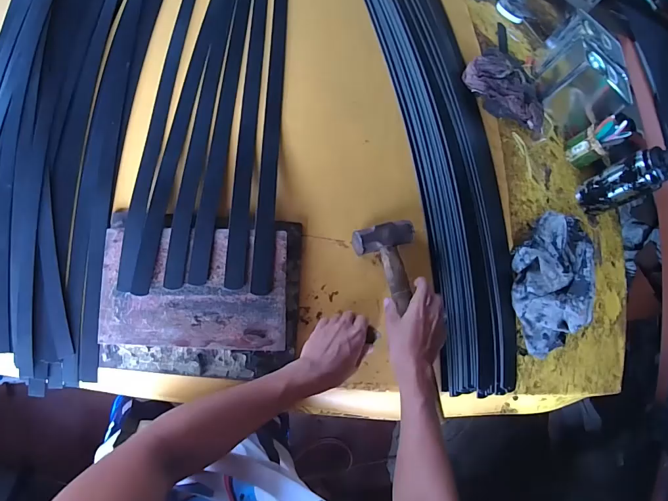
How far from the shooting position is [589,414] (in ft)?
4.674

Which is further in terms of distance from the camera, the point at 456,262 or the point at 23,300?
the point at 456,262

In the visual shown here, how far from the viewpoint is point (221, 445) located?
38.0 cm

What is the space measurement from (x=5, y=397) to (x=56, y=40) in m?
1.275

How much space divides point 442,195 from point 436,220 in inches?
1.87

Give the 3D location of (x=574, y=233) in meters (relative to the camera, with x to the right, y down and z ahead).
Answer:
(0.503, -0.053, 0.726)

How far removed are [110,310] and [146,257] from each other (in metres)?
0.096

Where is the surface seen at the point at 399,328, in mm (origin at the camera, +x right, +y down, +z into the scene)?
(96, 107, 564)

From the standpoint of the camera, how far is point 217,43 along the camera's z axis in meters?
0.683

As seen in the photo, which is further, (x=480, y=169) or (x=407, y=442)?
(x=480, y=169)

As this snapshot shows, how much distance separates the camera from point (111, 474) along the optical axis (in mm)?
243

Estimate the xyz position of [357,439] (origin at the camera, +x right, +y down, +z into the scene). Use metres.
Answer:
(0.113, 0.680, 1.375)

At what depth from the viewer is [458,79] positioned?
78.0cm

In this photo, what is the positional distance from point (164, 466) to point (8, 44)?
861mm

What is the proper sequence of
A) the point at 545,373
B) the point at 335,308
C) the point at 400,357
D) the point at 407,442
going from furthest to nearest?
the point at 545,373 → the point at 335,308 → the point at 400,357 → the point at 407,442

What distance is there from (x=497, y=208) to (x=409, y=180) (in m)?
0.192

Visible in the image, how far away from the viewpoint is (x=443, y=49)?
788mm

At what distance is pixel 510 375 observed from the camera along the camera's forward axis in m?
0.667

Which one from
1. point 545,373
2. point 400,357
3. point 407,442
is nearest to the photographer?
point 407,442

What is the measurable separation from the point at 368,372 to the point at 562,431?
56.00 inches

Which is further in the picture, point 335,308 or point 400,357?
point 335,308

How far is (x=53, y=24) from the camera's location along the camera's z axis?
577mm

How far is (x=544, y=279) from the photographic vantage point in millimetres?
687
